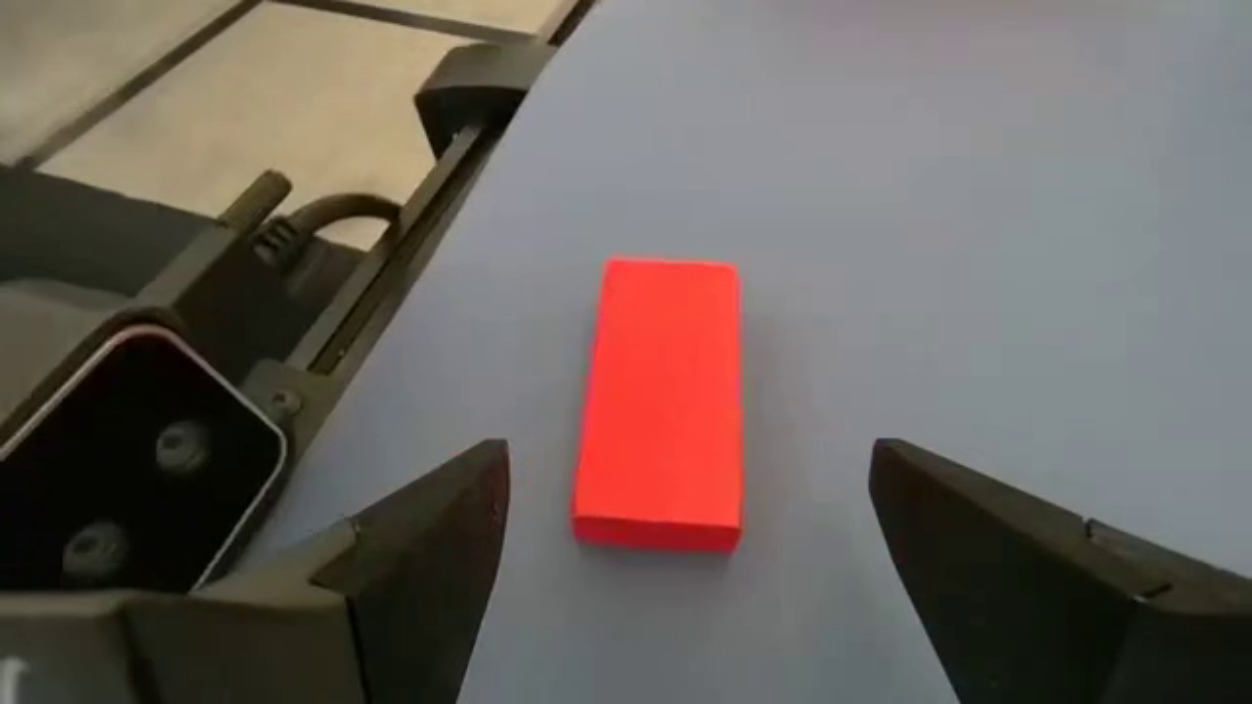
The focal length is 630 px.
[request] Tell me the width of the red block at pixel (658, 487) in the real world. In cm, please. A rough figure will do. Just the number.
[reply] 3
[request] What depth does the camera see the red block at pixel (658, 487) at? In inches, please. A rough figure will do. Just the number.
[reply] 5
